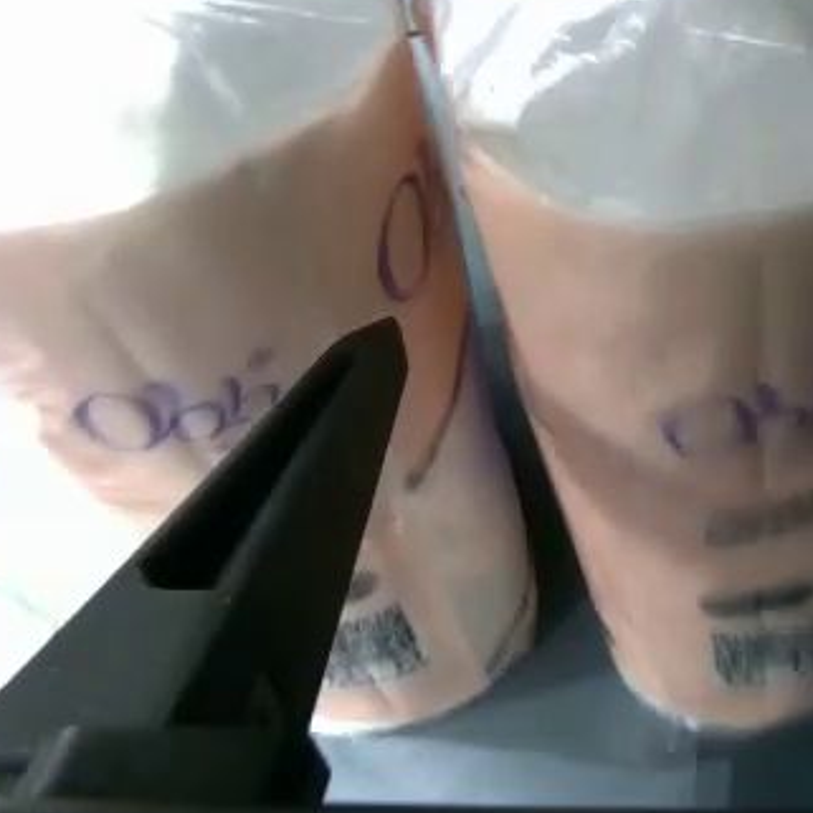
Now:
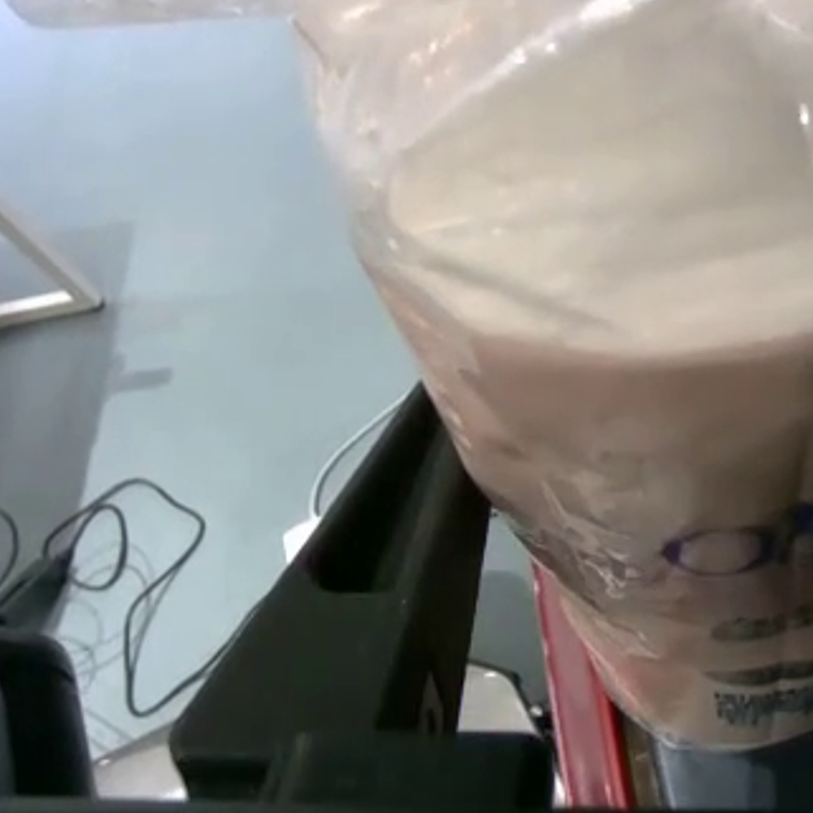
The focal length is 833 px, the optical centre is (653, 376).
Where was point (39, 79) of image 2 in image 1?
out of view
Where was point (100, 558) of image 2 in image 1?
out of view
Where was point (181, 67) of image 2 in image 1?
hidden
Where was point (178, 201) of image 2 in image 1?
hidden
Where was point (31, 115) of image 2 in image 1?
out of view
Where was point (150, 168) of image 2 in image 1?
hidden
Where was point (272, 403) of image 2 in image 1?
hidden
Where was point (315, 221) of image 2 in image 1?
hidden
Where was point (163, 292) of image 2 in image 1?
hidden
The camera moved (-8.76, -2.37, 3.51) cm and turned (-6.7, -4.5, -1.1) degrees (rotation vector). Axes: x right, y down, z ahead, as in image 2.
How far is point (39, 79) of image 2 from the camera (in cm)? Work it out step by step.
Match in image 1: out of view, so can't triangulate
Depth ~ 196.0 cm
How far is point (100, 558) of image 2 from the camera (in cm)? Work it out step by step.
Match in image 1: out of view, so can't triangulate
Depth ~ 130.4 cm
